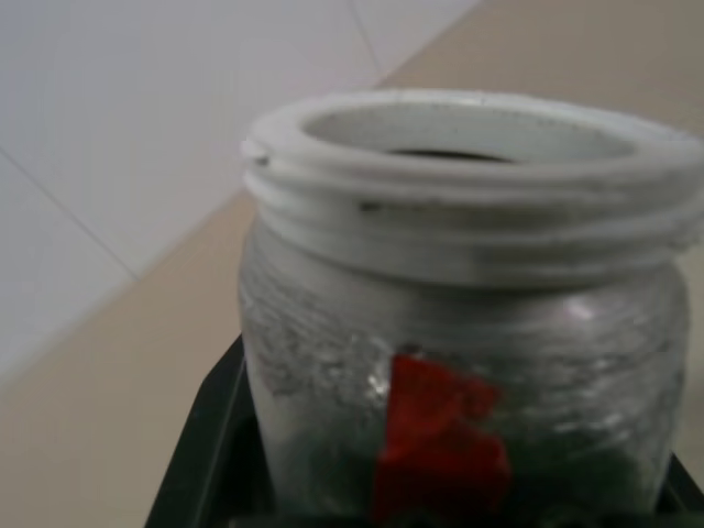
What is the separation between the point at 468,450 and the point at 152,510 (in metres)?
0.042

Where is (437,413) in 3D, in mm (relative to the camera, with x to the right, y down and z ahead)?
(12, 21, 62)

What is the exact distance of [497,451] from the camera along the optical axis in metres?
0.061

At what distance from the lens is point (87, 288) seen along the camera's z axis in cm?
46.7

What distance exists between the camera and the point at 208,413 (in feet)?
0.208

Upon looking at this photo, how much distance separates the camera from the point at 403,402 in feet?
0.230

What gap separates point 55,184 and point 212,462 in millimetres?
465

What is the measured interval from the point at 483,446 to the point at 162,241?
1.609 ft

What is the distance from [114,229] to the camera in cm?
46.3

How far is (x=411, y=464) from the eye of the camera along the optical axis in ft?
0.200

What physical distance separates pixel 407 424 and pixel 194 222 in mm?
478

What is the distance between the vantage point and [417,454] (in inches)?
2.43

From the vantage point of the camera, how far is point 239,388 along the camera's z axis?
0.220 ft

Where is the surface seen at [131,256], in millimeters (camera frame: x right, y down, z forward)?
(-243, -9, 479)

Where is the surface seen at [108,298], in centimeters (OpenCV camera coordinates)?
(-27.1, 3.7, 48.2)

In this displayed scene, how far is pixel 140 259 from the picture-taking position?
0.484 meters
